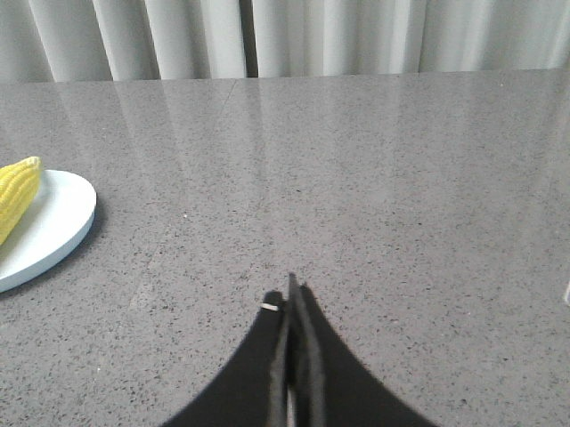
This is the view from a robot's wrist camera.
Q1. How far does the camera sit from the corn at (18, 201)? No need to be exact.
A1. 41 cm

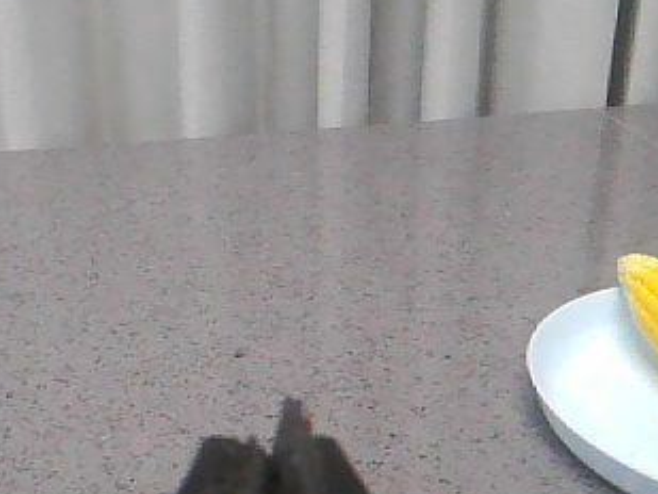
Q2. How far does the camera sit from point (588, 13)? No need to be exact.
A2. 85 cm

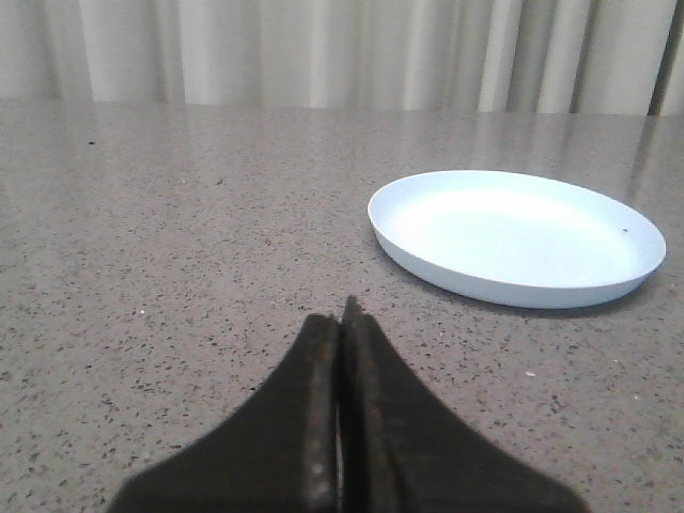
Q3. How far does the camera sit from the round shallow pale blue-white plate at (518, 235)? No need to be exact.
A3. 37 cm

